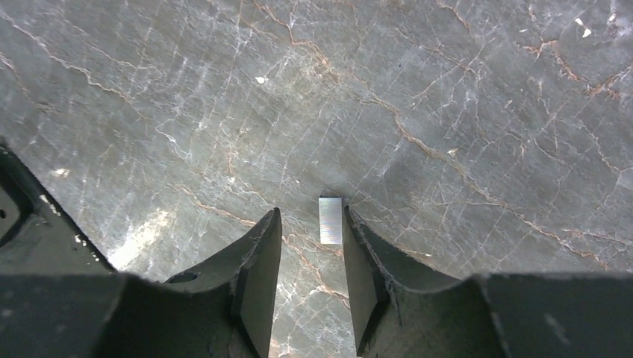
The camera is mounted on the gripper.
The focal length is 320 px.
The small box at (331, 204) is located 0.030 metres from the end effector's fingertips.
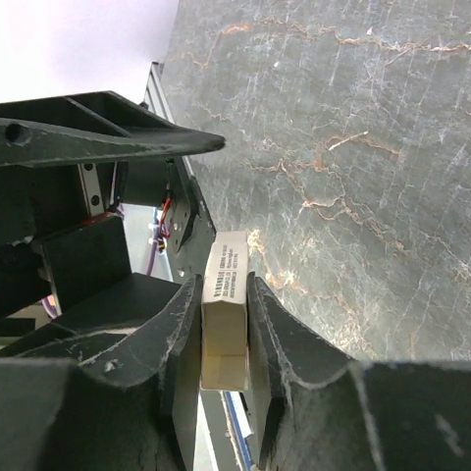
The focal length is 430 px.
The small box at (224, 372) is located 0.031 metres from the end effector's fingertips.
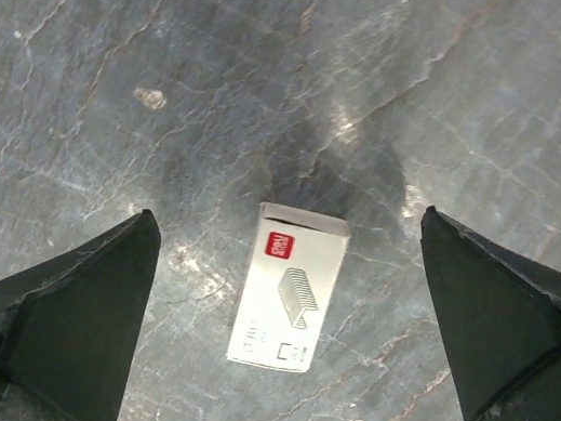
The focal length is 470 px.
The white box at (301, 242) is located 0.009 metres from the end effector's fingertips.
